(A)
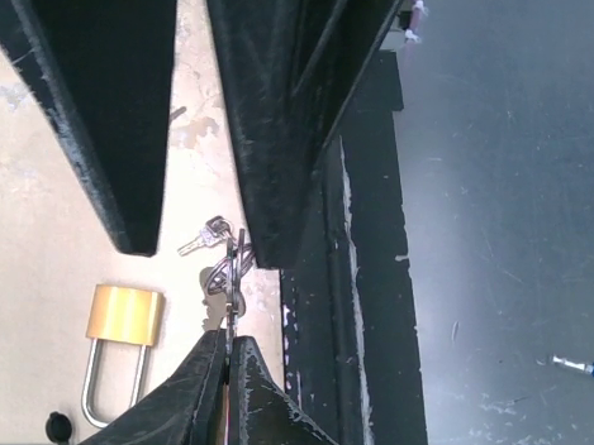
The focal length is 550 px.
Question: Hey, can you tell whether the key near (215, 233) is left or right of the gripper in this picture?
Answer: left

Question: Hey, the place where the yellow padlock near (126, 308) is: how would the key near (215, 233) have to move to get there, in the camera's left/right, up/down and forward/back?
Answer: 71 mm to the left; 63 mm down; 36 mm back

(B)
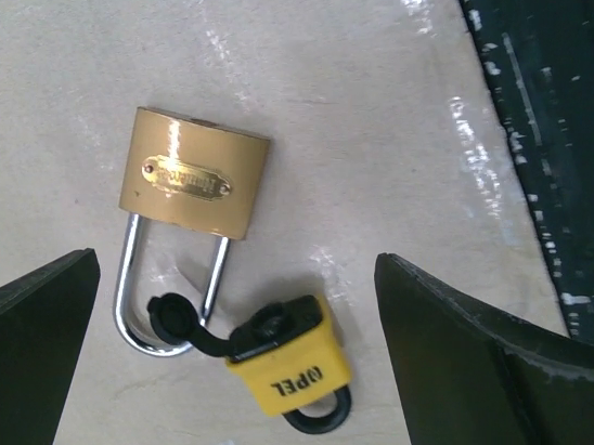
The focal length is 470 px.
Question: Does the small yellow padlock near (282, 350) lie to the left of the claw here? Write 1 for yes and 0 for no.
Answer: 0

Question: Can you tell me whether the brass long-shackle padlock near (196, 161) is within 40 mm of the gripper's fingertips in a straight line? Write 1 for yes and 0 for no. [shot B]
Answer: 0

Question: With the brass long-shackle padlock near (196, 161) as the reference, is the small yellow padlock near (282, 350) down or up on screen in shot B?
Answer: down

